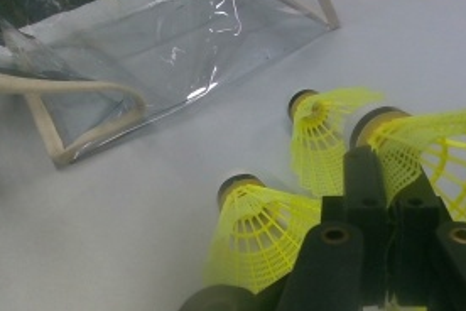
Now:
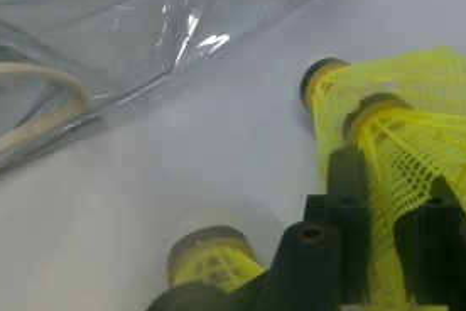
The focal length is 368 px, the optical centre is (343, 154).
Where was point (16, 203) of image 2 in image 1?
[94, 178]
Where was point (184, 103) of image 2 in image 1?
[213, 114]
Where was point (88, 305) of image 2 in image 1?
[155, 233]
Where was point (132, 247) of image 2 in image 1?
[182, 200]
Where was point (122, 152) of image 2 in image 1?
[169, 145]
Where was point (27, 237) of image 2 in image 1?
[106, 197]
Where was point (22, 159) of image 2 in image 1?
[95, 150]
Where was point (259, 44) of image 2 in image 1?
[264, 77]
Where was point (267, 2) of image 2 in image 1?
[269, 49]
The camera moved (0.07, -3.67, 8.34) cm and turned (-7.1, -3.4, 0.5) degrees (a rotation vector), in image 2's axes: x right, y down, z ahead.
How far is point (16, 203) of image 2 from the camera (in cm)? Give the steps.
Match in image 1: (94, 178)
Lens distortion: small
With the camera's turn undone = (94, 178) rotated by (7.1, 3.4, -0.5) degrees = (125, 134)
Disparity in x = 125 - 16 = 109 px
Pixels from centre = 125 - 343 = -218 px
Depth = (focal length * move right - pixels from centre * move ahead) / disparity = (368 * 0.07 - (-218) * 8.34) / 109 = (25.76 - (-1818.12)) / 109 = 1843.88 / 109 = 16.9 cm
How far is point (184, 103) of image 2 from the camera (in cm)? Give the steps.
Match in image 1: (213, 114)
Lens distortion: small
With the camera's turn undone = (213, 114) rotated by (7.1, 3.4, -0.5) degrees = (234, 69)
Disparity in x = 234 - 184 = 50 px
Pixels from centre = 234 - 343 = -109 px
Depth = (focal length * move right - pixels from centre * move ahead) / disparity = (368 * 0.07 - (-109) * 8.34) / 50 = (25.76 - (-909.06)) / 50 = 934.82 / 50 = 18.7 cm
